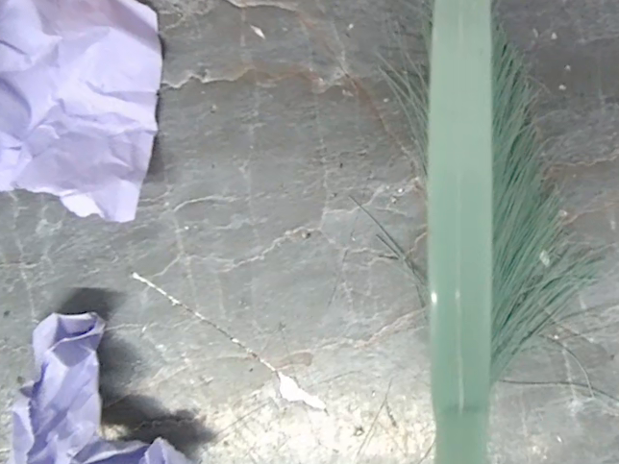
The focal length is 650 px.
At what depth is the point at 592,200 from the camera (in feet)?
0.59

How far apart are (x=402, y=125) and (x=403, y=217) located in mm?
25

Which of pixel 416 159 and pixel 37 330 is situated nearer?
pixel 416 159

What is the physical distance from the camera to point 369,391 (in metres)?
0.20

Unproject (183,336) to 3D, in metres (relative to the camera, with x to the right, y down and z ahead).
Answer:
(-0.035, 0.029, 0.208)

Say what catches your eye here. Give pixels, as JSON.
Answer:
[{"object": "brush", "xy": [459, 187]}]

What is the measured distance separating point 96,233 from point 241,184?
0.145 ft

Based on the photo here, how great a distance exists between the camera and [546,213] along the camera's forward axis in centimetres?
18.3

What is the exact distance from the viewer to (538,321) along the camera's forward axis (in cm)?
18.7

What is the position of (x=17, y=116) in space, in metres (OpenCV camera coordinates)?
(-0.076, -0.030, 0.197)

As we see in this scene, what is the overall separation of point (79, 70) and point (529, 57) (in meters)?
0.12

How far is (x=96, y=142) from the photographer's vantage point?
0.20 meters

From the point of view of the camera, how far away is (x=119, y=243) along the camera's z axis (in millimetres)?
206

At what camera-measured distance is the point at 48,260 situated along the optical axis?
0.21m

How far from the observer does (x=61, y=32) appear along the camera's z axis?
0.616ft

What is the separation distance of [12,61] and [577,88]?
0.502 ft
